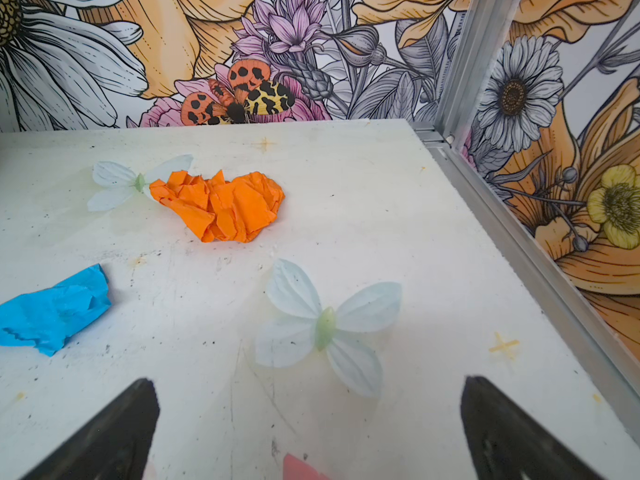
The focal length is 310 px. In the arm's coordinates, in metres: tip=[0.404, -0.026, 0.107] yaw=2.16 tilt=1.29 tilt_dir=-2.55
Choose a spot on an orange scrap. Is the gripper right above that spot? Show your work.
Orange scrap: at (219, 206)
Going straight down, the gripper lands at: (302, 474)
Gap right in the image ≈ -0.079 m
Gap up in the image ≈ 0.181 m
Image right, in the arm's axes = (cos(yaw), sin(yaw)) = (cos(2.16), sin(2.16)) = (-0.556, 0.831)
Image up, in the arm's axes = (-sin(yaw), cos(yaw)) = (-0.831, -0.556)
Move = gap right × image right + gap up × image up = -0.079 × (-0.556, 0.831) + 0.181 × (-0.831, -0.556) = (-0.106, -0.166) m
New position = tip + move = (0.404, -0.026) + (-0.106, -0.166) = (0.298, -0.192) m
Length of the move = √((-0.106)² + (-0.166)²) = 0.197 m
Lined up (within 0.02 m)? 0.197 ≥ 0.02, so no
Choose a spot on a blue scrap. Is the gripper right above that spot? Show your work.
Blue scrap: at (30, 318)
Going straight down, the gripper lands at: (302, 474)
Gap right in the image ≈ -0.184 m
Gap up in the image ≈ 0.077 m
Image right, in the arm's axes = (cos(yaw), sin(yaw)) = (cos(2.16), sin(2.16)) = (-0.556, 0.831)
Image up, in the arm's axes = (-sin(yaw), cos(yaw)) = (-0.831, -0.556)
Move = gap right × image right + gap up × image up = -0.184 × (-0.556, 0.831) + 0.077 × (-0.831, -0.556) = (0.038, -0.196) m
New position = tip + move = (0.404, -0.026) + (0.038, -0.196) = (0.442, -0.222) m
Length of the move = √(0.038² + (-0.196)²) = 0.200 m
Lined up (within 0.02 m)? 0.200 ≥ 0.02, so no
